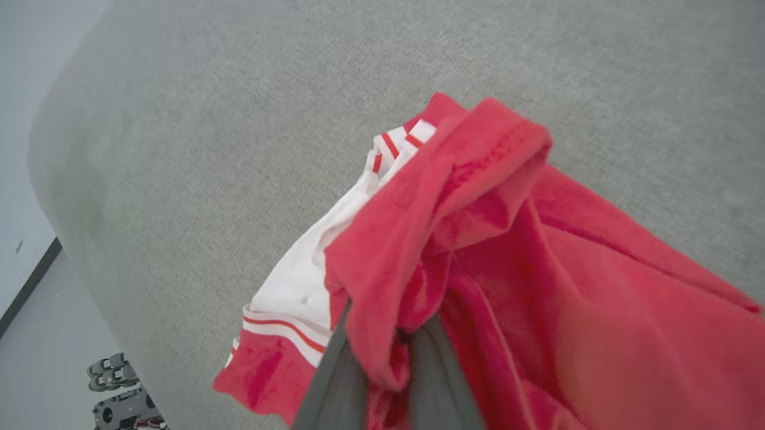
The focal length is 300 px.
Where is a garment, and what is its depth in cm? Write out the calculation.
Position in the image: (280, 344)
Edges: (247, 406), (381, 134)
Apparent span = sqrt((381 - 247)^2 + (406 - 134)^2) = 303 px
Actual span ≈ 16.1 cm
Depth = focal length * actual span / apparent span = 300 * 16.1 / 303 = 15.9 cm
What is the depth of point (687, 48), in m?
0.155
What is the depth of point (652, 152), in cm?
14.2
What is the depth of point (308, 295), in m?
0.137
